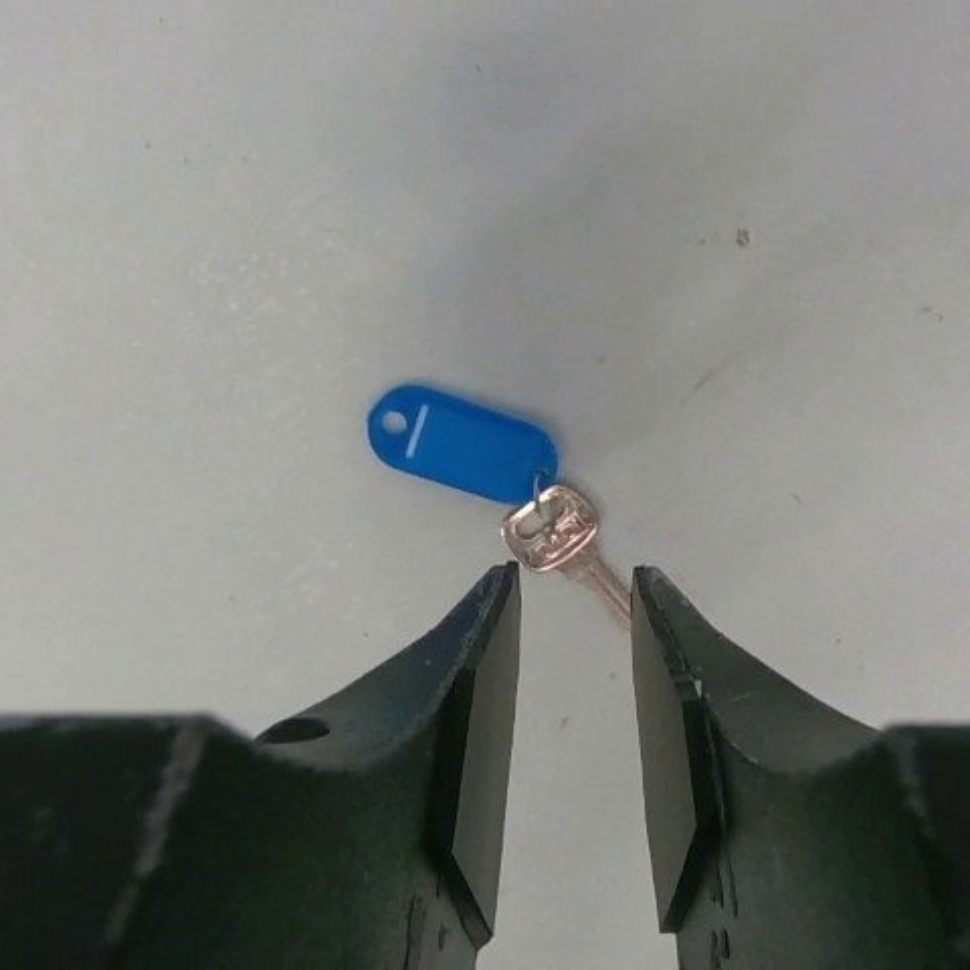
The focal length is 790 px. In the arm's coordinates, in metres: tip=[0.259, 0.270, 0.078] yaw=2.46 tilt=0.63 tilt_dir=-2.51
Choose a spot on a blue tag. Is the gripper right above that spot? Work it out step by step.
Blue tag: at (435, 435)
Where the gripper would land: (536, 491)
Gap right in the image ≈ -0.025 m
Gap up in the image ≈ 0.016 m
Image right, in the arm's axes = (cos(yaw), sin(yaw)) = (cos(2.46), sin(2.46)) = (-0.777, 0.630)
Image up, in the arm's axes = (-sin(yaw), cos(yaw)) = (-0.630, -0.777)
Move = gap right × image right + gap up × image up = -0.025 × (-0.777, 0.630) + 0.016 × (-0.630, -0.777) = (0.009, -0.028) m
New position = tip + move = (0.259, 0.270) + (0.009, -0.028) = (0.268, 0.242) m
Length of the move = √(0.009² + (-0.028)²) = 0.029 m
Lined up (within 0.02 m)? 0.029 ≥ 0.02, so no
